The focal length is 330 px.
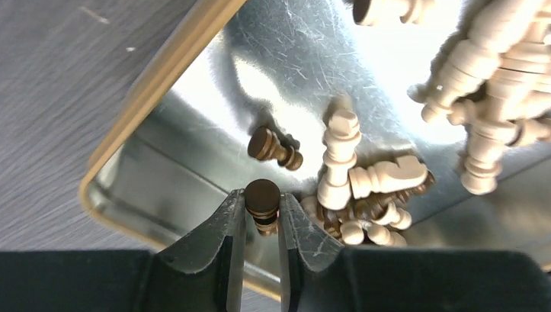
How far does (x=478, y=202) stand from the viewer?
0.198m

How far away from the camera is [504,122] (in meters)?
0.137

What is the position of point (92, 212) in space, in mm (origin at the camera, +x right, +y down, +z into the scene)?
(-67, 21, 119)

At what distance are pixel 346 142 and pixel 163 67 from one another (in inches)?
3.48

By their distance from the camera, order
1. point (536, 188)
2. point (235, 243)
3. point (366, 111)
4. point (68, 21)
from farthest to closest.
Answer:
1. point (536, 188)
2. point (366, 111)
3. point (68, 21)
4. point (235, 243)

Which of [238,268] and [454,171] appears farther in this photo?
[454,171]

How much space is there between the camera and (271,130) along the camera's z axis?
0.164 meters

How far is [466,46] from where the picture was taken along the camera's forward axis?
12.7cm

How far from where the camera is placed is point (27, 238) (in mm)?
226

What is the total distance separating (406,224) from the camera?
0.657 feet

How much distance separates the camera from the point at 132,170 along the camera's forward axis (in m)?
0.147

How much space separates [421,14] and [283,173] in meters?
0.101

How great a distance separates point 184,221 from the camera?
6.09 inches

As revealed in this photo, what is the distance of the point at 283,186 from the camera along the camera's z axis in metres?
0.191

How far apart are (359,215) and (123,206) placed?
11.8 cm

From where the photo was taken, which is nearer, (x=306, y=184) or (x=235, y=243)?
(x=235, y=243)

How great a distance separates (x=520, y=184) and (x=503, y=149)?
6.4 centimetres

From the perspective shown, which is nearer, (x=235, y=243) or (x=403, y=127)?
(x=235, y=243)

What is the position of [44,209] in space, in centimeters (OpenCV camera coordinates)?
(-14.9, 3.4, 20.6)

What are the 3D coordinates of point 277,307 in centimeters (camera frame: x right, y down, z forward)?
(0.2, 14.1, 30.7)

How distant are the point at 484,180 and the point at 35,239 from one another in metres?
0.287

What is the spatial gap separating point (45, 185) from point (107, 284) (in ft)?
0.661

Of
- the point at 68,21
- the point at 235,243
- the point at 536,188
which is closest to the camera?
the point at 235,243
